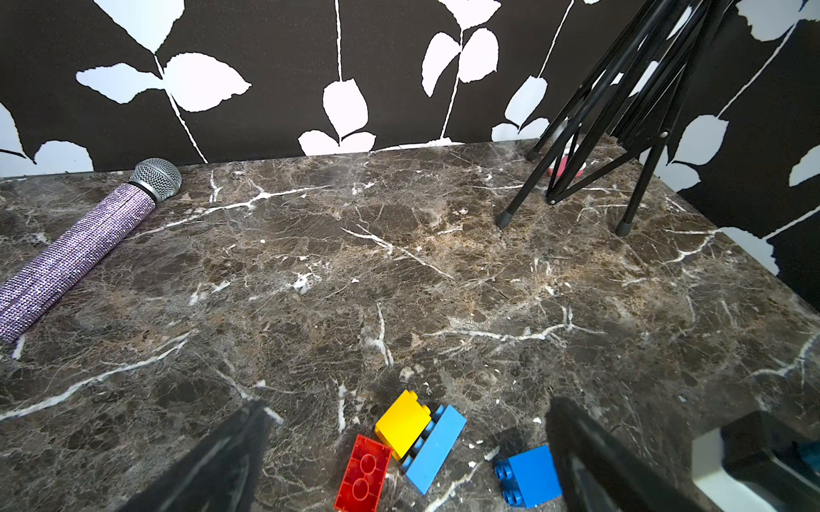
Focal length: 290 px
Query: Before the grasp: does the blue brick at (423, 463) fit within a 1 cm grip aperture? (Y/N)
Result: N.
